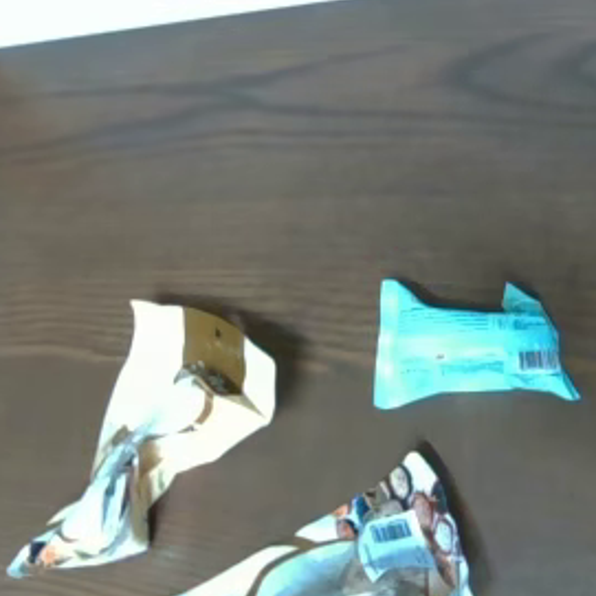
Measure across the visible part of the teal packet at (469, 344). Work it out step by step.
Actual span ≈ 11.0 cm
Endpoints: (379, 344), (557, 344)
Span in the image = 557 - 379 = 178 px
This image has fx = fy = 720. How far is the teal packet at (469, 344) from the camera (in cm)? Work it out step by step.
Depth = focal length · actual span / span in the image = 720 · 11.0 / 178 = 44.5 cm
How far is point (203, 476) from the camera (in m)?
0.506
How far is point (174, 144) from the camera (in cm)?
63.8
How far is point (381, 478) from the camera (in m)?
0.465
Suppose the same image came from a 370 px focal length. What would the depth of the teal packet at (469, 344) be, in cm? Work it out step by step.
Depth = focal length · actual span / span in the image = 370 · 11.0 / 178 = 22.9 cm
